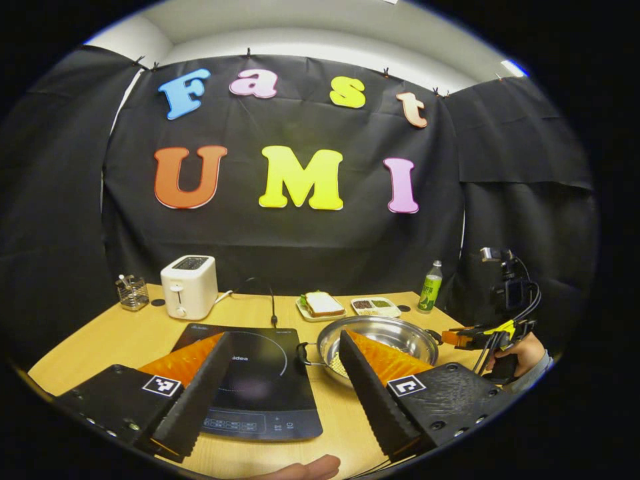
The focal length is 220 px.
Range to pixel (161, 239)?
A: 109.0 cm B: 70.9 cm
B
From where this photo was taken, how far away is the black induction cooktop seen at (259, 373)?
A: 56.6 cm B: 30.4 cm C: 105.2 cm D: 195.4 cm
B
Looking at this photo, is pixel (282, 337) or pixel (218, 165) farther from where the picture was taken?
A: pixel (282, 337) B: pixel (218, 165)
B
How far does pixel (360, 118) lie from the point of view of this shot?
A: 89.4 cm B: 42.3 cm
A
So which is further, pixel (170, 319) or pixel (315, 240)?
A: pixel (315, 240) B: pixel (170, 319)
A
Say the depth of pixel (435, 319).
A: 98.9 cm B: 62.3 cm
B
